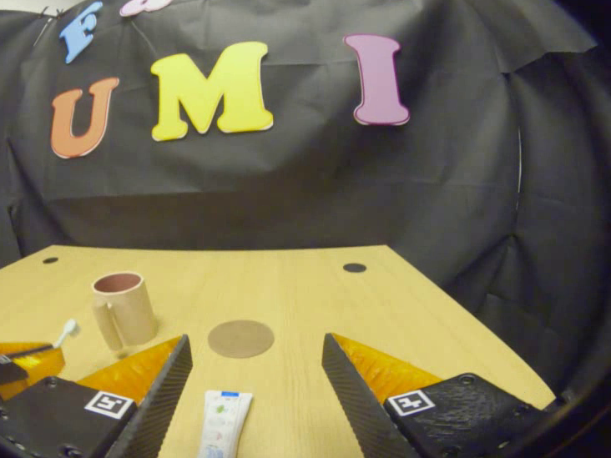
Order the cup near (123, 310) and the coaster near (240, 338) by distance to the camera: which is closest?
The cup.

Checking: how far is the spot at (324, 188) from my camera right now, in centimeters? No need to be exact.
68 cm.

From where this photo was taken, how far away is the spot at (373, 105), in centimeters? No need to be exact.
61 cm.

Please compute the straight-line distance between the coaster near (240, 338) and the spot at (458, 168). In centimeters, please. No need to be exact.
70 cm.

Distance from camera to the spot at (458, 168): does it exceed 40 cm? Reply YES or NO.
YES.

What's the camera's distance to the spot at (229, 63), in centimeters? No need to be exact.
61 cm.

